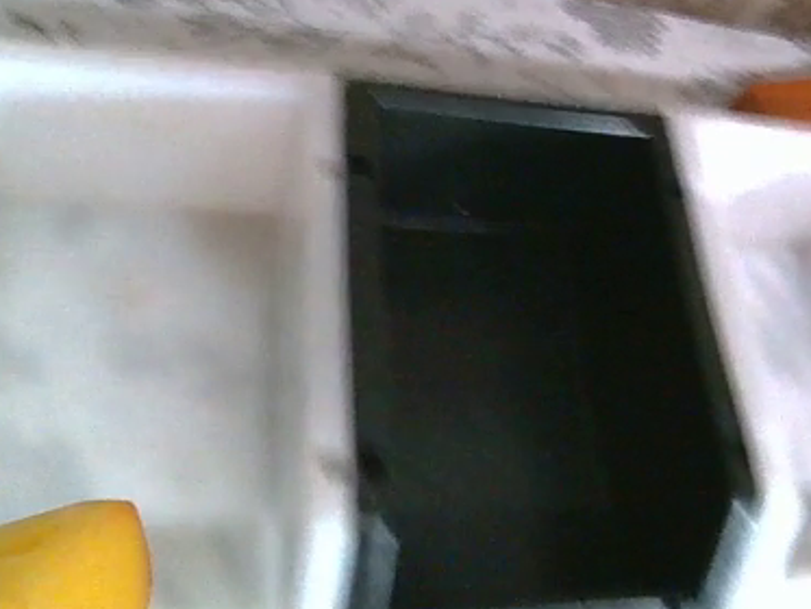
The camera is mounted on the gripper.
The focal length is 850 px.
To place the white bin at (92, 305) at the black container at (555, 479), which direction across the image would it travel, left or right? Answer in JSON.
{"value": "right"}

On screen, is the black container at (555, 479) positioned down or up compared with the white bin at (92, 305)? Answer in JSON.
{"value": "down"}

